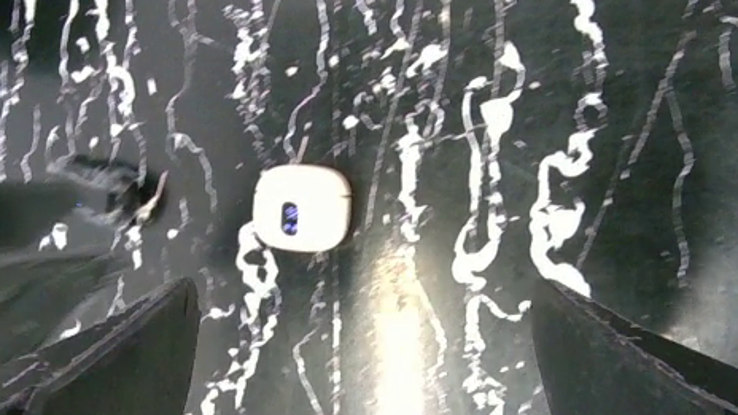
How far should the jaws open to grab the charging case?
54 mm

